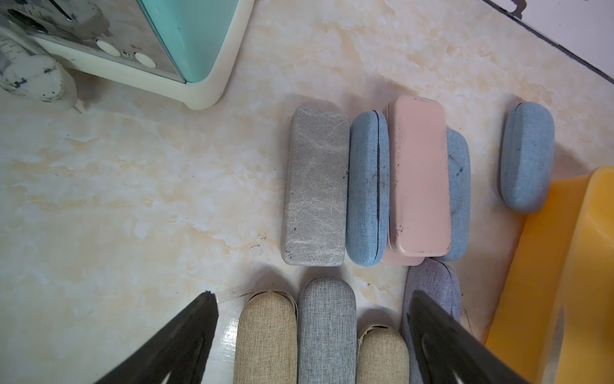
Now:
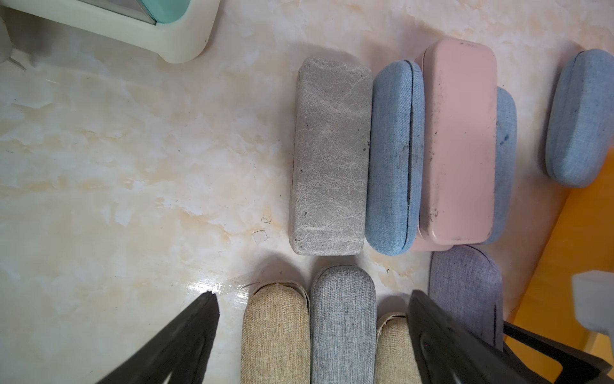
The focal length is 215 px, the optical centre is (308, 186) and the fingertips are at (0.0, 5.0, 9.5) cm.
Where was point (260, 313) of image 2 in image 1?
[254, 316]
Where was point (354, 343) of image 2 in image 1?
[336, 347]
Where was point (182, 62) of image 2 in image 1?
[201, 109]
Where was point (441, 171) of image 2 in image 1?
[404, 195]
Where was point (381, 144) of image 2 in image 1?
[356, 173]
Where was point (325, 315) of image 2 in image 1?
[311, 320]
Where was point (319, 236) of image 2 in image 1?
[306, 249]
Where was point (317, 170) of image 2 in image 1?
[305, 193]
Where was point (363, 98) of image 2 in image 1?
[342, 137]
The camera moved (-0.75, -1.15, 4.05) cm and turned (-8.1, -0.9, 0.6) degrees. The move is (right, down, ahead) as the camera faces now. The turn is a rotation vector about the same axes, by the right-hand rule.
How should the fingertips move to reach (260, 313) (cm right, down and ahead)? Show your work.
In image 1: (254, 316)
Lens distortion: small
Without the rotation = (254, 316) rotated by (8.1, 0.9, -0.6) degrees = (262, 278)
Parallax in y = 278 - 313 = -35 px
Pixels from centre = 278 - 186 = 92 px
Depth = (focal length * move down - pixels from centre * move ahead) / parallax = (215 * (-1.15) - 92 * 4.05) / (-35) = (-247.25 - 372.6) / (-35) = -619.85 / (-35) = 17.7 cm
Right of the camera: about -4.0 cm
Down from the camera: about 9.9 cm
Offset = (right, down, depth) - fingertips = (-4.0, 9.9, 17.7) - (0.0, 5.0, 9.5) = (-4.0, 4.9, 8.2) cm
If I closed now, would that point be between the fingertips? no
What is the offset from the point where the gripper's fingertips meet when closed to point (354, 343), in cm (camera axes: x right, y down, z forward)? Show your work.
In image 1: (336, 347)
Lens distortion: small
Without the rotation = (336, 347) rotated by (8.1, 0.9, -0.6) degrees = (338, 304)
Parallax in y = 304 - 343 = -39 px
Pixels from centre = 304 - 186 = 118 px
Depth = (focal length * move down - pixels from centre * move ahead) / parallax = (215 * (-1.15) - 118 * 4.05) / (-39) = (-247.25 - 477.9) / (-39) = -725.15 / (-39) = 18.6 cm
Right of the camera: about 4.0 cm
Down from the camera: about 12.8 cm
Offset = (right, down, depth) - fingertips = (4.0, 12.8, 18.6) - (0.0, 5.0, 9.5) = (4.0, 7.8, 9.1) cm
If I closed now, would that point be between the fingertips? no
